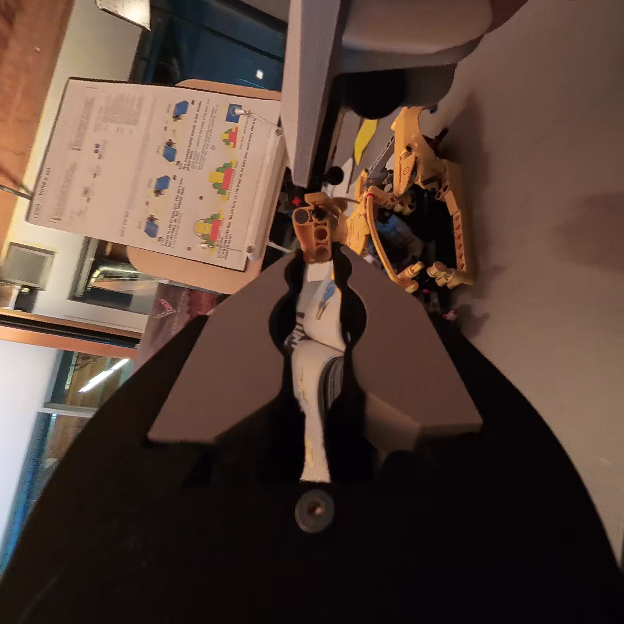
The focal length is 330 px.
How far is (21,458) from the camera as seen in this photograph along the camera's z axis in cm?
355.9

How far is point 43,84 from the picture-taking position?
10.474ft

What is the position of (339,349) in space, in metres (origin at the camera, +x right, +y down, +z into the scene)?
(0.032, 0.039, 0.378)

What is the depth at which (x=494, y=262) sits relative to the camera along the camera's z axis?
195 mm

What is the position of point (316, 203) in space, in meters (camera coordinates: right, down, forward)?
(0.002, -0.045, 0.130)

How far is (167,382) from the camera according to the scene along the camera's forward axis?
0.254 feet

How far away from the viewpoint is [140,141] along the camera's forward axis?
0.555 m

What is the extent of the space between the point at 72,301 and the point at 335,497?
439.6cm

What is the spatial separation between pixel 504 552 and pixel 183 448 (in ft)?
0.177

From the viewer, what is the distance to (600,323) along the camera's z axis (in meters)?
0.133

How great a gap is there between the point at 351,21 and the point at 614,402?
163mm

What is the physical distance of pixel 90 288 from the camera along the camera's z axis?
377.3 cm

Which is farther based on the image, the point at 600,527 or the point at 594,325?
the point at 594,325

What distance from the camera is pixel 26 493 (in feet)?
12.675

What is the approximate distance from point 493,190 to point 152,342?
505 mm

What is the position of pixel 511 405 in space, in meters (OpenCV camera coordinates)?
(0.042, 0.019, 0.071)

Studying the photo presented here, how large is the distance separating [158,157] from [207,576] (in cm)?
63.4

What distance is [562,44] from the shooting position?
171mm
